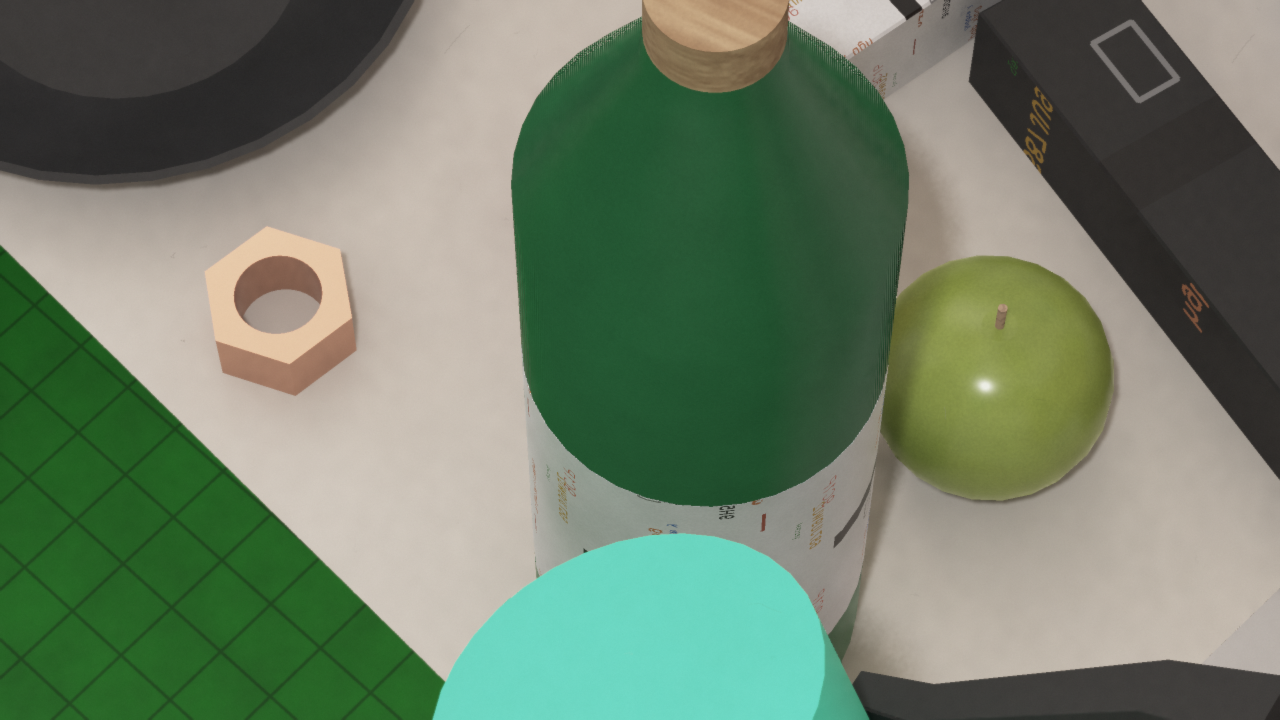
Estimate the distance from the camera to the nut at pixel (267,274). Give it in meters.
1.081
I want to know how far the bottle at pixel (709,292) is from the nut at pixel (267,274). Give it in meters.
0.296
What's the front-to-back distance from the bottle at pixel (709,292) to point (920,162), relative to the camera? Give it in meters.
0.299
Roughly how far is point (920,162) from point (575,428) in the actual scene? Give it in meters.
0.259
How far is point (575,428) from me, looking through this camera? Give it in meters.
0.880
